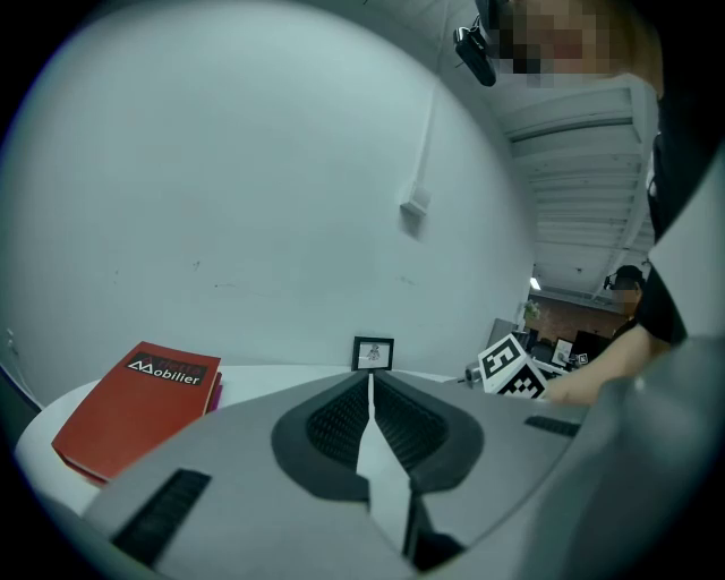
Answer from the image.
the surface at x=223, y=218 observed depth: 30.7 centimeters.
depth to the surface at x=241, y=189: 31.2 centimeters.
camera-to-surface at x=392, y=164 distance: 47.6 centimeters.
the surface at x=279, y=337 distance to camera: 41.1 centimeters.
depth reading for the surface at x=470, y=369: 20.7 centimeters.
